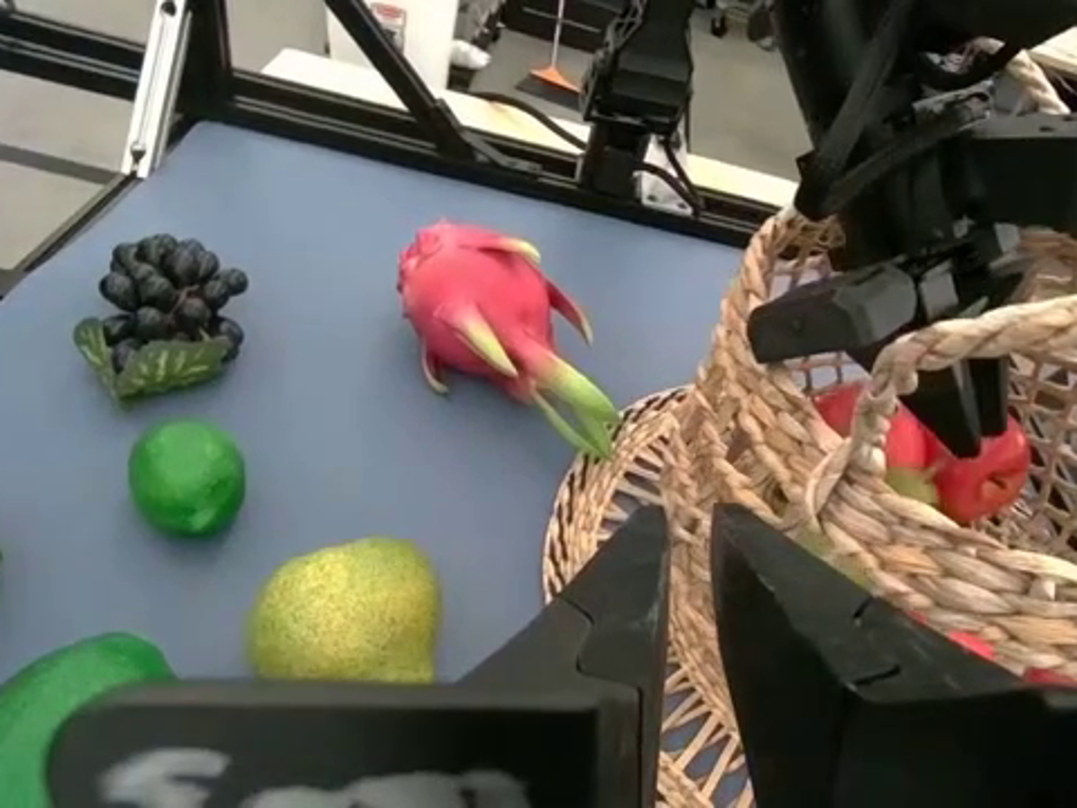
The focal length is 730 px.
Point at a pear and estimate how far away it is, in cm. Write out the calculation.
Pixel: (346, 616)
Edge pixels: (252, 609), (440, 609)
Apparent size = 440 - 252 = 188 px
Real size ≈ 7.5 cm
Depth = focal length * real size / apparent size = 730 * 7.5 / 188 = 29.1 cm
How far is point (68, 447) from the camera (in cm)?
37.6
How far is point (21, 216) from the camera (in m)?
1.68
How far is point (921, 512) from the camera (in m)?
0.22
